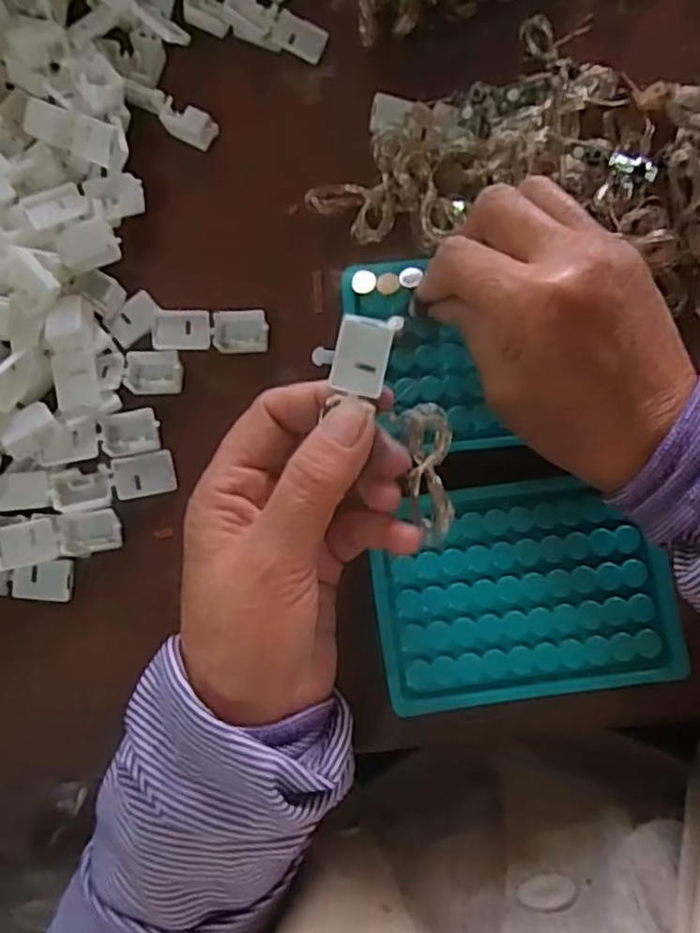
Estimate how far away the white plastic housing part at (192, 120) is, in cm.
35.7
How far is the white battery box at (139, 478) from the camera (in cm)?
33.0
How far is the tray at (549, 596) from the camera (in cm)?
31.5
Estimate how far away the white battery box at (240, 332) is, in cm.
34.3
